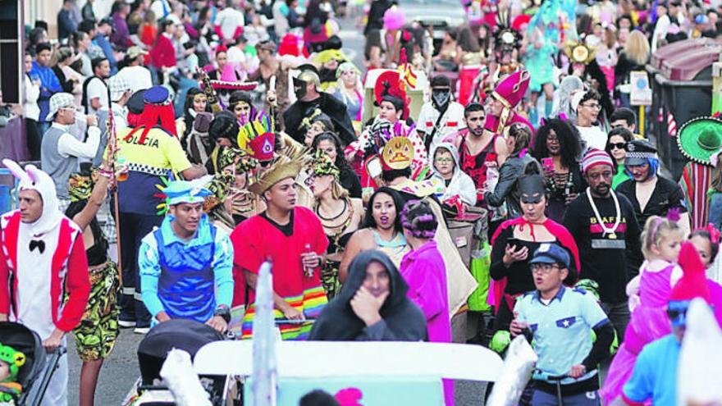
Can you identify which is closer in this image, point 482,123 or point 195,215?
point 195,215

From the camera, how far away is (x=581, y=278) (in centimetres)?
2009

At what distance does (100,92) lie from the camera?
33.8m

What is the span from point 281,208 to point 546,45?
25.3m

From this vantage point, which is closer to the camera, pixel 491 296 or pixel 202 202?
pixel 202 202

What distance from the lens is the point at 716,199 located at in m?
22.7

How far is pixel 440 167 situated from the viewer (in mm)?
23500

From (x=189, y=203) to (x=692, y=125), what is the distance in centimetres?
834

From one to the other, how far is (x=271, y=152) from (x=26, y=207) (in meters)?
4.23

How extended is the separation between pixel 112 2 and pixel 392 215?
45141mm

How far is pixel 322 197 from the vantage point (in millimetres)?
21266

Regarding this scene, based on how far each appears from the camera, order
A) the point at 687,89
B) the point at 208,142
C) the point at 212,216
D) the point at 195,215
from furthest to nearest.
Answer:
the point at 687,89
the point at 208,142
the point at 212,216
the point at 195,215

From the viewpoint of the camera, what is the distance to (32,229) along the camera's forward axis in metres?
16.9

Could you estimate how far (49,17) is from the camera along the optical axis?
56.0 m

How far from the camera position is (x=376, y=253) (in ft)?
45.4

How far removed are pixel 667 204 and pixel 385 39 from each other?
26353 mm

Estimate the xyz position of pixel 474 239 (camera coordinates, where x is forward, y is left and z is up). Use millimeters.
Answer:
(22562, -844, -268)

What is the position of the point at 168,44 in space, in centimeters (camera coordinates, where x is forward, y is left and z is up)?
(4547, 288, 237)

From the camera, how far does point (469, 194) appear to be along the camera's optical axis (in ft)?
75.9

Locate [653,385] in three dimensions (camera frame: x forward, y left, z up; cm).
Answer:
(1301, -125, -78)

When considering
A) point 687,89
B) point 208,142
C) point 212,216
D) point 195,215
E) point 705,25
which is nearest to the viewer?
point 195,215

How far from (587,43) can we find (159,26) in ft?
34.6

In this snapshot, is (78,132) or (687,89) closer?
(78,132)
